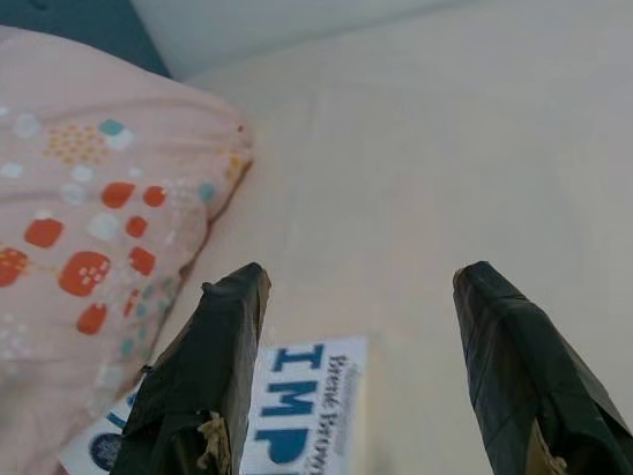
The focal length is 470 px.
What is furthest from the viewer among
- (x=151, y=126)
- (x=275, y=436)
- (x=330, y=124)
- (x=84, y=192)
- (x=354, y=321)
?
(x=330, y=124)

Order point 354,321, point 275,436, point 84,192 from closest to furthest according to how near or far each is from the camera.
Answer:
point 275,436, point 354,321, point 84,192

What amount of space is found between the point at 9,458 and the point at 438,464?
276 mm

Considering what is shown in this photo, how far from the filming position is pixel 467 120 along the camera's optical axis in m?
0.515

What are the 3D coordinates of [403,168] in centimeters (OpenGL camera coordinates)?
(9.3, 7.4, -49.7)

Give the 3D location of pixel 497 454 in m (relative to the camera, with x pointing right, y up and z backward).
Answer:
(0.031, -0.037, -0.081)

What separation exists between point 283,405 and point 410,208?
21.8 cm

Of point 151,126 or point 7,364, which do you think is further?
point 151,126

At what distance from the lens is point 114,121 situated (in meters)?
0.495

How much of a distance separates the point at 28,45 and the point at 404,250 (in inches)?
19.40

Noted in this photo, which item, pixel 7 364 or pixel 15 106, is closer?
pixel 7 364

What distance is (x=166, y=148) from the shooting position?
0.515m

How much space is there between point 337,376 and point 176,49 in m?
0.810

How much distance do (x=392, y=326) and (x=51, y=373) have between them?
25.8cm

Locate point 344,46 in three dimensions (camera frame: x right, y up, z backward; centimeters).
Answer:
(4.9, 32.9, -80.0)

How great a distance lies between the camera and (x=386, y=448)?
0.287m

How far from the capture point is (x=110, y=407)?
0.379 m

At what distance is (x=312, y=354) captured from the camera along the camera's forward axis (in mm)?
358

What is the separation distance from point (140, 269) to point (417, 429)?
0.285 meters

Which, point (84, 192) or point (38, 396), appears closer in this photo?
point (38, 396)

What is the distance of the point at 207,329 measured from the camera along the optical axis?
7.6cm

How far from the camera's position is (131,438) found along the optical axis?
65 mm

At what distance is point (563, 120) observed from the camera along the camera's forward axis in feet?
1.493
